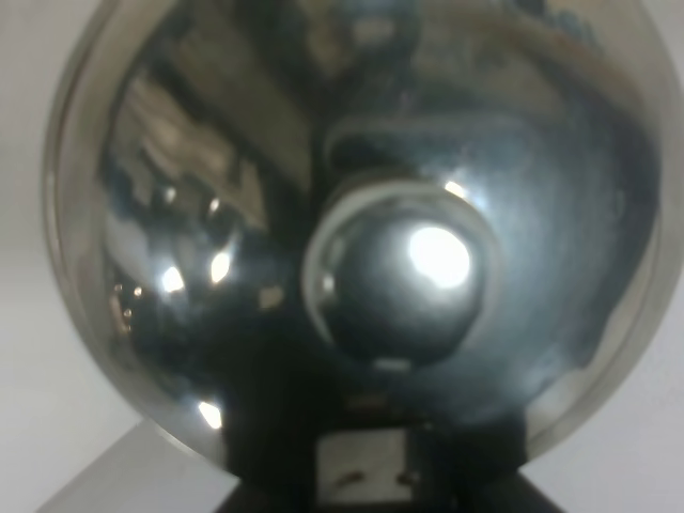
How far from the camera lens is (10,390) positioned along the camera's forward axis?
10.14 inches

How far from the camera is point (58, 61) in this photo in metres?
0.17

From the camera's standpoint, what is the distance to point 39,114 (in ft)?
0.59

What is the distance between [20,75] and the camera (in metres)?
0.17

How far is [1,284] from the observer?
224 mm
